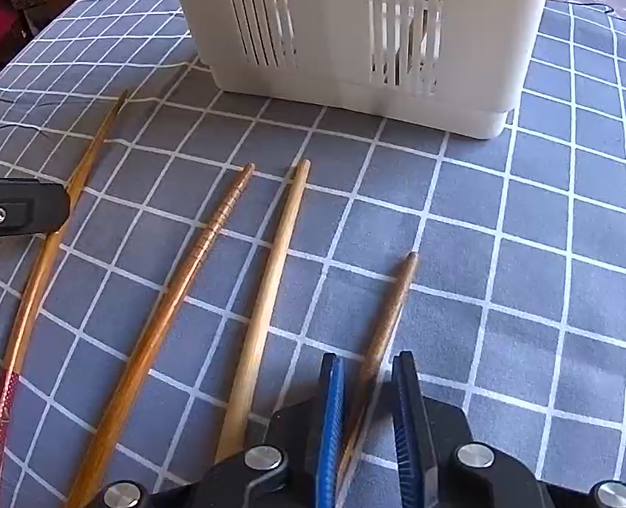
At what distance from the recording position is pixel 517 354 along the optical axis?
0.410 feet

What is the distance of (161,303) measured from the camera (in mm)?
149

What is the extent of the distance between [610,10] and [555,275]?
21.1 centimetres

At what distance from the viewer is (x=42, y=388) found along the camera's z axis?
0.141 metres

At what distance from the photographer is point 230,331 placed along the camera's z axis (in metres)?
0.142

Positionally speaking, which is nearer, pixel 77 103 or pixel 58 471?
pixel 58 471

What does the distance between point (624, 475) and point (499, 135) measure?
0.134 meters

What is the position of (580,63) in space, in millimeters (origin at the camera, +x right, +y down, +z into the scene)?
(133, -99, 188)

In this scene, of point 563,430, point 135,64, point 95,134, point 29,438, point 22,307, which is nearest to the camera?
point 563,430

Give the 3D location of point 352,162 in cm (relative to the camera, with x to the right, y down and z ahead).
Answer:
(1.5, -3.5, 16.9)

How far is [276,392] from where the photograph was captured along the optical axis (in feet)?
0.428

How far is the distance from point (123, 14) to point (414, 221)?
0.262m

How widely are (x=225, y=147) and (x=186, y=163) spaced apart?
1.8 centimetres

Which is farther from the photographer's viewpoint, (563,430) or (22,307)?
(22,307)

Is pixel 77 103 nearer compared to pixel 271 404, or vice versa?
pixel 271 404

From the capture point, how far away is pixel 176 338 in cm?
14.4

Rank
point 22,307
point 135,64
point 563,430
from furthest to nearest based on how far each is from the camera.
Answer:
point 135,64, point 22,307, point 563,430

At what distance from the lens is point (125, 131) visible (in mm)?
200

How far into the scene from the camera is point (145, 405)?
13.3cm

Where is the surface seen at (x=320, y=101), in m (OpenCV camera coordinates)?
(0.002, -0.064, 0.183)

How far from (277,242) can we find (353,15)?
8.1cm

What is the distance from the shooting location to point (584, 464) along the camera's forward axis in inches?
4.12

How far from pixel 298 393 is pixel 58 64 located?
268mm
